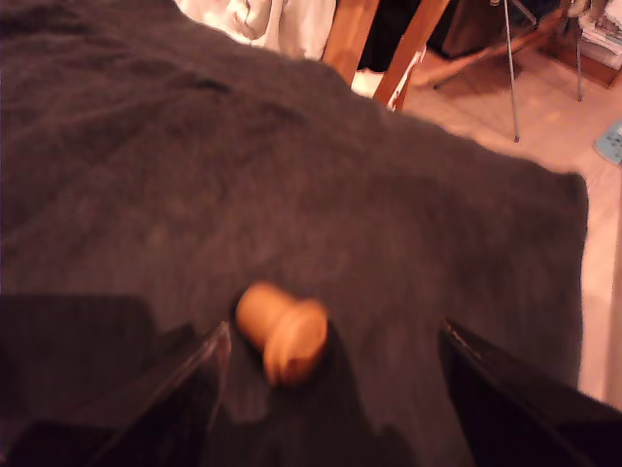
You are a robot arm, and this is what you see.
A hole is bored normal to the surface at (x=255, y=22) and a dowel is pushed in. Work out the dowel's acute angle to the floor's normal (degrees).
around 88 degrees
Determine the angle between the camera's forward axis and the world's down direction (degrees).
around 41 degrees
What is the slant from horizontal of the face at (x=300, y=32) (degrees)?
around 85 degrees
